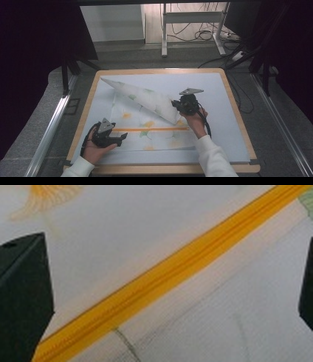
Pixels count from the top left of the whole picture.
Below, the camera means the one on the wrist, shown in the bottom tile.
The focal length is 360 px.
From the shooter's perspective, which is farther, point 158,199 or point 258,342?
point 158,199

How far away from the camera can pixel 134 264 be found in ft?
0.484

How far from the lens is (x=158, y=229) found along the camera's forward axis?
15.6 cm

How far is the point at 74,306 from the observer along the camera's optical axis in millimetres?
138

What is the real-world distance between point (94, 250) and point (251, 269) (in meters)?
0.065

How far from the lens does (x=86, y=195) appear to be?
0.165 metres

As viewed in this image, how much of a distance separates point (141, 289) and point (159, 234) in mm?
27

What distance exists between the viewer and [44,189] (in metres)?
0.167

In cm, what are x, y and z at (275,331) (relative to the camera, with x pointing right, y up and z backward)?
(4.4, -2.1, -13.5)

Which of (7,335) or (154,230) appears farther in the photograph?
(154,230)

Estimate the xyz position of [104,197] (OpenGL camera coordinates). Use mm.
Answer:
(-24, 35, -164)

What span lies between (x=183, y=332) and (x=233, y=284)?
2.9cm

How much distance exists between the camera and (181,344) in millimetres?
132

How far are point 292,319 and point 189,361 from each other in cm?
4.3

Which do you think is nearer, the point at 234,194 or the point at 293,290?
the point at 293,290

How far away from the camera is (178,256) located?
150mm

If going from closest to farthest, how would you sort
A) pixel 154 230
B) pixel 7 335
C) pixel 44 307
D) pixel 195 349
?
pixel 7 335 → pixel 44 307 → pixel 195 349 → pixel 154 230

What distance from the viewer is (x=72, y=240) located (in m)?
0.152

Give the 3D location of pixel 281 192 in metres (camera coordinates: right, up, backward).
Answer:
(0.058, 0.037, -0.167)

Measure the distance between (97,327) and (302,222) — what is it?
9.9cm

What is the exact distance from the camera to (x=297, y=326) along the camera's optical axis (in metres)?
0.136

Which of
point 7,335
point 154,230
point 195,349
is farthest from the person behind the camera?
point 154,230
